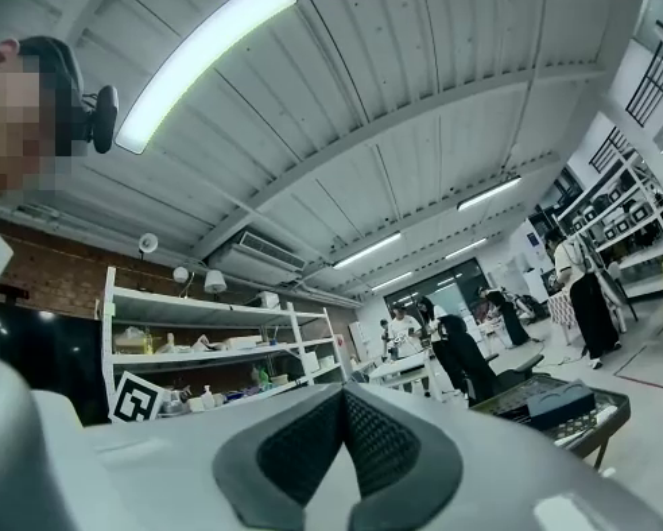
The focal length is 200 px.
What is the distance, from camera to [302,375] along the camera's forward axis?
2309mm

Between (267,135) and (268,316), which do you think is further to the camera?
(268,316)

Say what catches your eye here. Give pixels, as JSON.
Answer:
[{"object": "box", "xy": [549, 400]}, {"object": "table", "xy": [588, 426]}]

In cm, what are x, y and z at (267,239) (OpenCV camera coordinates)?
(-87.0, -36.2, 272.6)

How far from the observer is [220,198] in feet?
6.253

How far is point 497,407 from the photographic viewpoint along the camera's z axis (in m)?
0.654

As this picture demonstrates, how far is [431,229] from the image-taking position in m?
3.913

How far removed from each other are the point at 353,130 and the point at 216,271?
1818mm

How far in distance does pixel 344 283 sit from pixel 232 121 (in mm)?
4308

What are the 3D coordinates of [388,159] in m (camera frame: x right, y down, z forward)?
(0.610, -1.172, 2.069)

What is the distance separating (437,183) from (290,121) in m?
2.192

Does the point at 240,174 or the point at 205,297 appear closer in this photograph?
the point at 240,174

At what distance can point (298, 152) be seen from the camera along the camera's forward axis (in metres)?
1.735

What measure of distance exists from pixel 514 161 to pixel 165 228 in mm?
4895

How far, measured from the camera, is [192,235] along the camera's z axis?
217.3 centimetres

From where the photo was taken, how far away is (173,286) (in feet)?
6.721

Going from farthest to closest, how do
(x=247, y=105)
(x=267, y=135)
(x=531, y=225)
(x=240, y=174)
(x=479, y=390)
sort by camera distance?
1. (x=531, y=225)
2. (x=240, y=174)
3. (x=267, y=135)
4. (x=247, y=105)
5. (x=479, y=390)

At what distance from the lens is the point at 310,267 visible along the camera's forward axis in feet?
12.367
